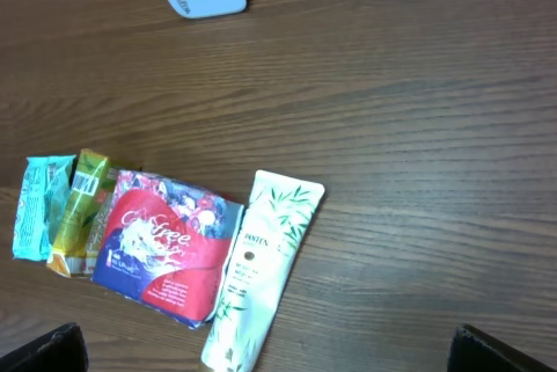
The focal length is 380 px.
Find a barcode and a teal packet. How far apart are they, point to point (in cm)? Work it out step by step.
Barcode: pixel (85, 181), depth ≈ 38.3 cm
Teal packet: pixel (45, 183), depth ≈ 45.2 cm
Offset in the image plane ≈ 8.1 cm
Depth offset = 45.2 - 38.3 = 6.9 cm
Straight-line distance = √(offset in the image plane² + depth offset²) = √(8.1² + 6.9²) = 10.6 cm
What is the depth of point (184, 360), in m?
0.390
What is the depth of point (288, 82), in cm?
39.1
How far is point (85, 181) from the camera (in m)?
0.383
